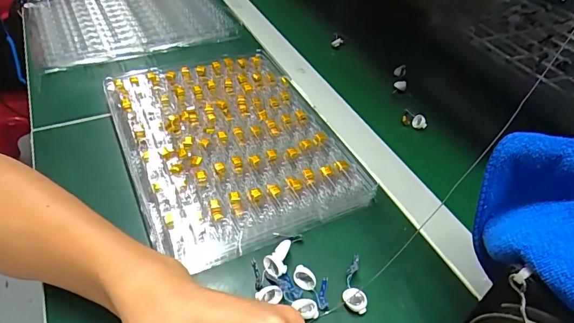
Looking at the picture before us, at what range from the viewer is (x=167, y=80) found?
46.3 centimetres

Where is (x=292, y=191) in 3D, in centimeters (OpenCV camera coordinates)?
(0.5, 2.6, 35.3)

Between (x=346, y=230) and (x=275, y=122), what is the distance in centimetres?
13.8

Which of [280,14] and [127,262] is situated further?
[280,14]

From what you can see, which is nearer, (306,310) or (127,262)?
(127,262)

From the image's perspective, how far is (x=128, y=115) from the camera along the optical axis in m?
0.42

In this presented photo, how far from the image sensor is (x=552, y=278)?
0.18 metres

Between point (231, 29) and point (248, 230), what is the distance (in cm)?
34.8

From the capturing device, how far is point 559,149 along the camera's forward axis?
8.31 inches

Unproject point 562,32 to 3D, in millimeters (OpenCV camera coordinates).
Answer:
(429, -200, 625)

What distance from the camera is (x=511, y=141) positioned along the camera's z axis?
23.2 centimetres

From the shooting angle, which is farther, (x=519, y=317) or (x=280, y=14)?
(x=280, y=14)

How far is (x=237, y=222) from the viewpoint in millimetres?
328

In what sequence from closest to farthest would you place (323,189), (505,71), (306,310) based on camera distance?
(306,310) < (323,189) < (505,71)

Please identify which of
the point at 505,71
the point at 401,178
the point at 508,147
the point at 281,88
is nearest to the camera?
the point at 508,147

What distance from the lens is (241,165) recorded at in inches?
14.61

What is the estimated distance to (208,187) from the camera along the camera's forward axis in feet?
1.15

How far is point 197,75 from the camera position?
0.47 meters

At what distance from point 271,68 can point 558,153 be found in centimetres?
34.0

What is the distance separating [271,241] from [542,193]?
7.63 inches

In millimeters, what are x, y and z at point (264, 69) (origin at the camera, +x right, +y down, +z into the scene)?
(-27, -110, 481)

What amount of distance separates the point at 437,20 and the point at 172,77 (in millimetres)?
426

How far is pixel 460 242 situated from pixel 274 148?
18.7 centimetres
